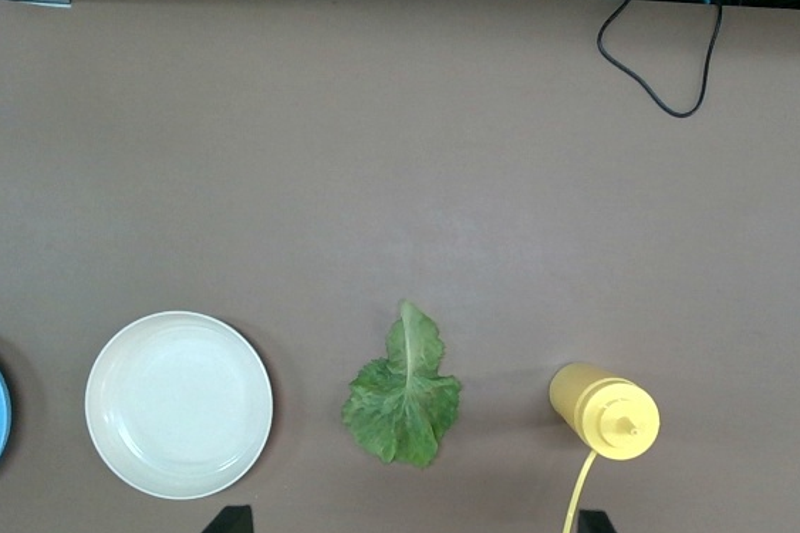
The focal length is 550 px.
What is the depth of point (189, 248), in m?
0.596
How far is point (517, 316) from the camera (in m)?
0.595
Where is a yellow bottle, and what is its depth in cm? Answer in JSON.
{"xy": [606, 411], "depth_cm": 42.5}
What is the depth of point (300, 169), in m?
0.594
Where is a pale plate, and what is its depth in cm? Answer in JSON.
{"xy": [178, 404], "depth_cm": 59.2}
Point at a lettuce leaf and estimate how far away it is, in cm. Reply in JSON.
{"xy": [404, 398], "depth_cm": 57.8}
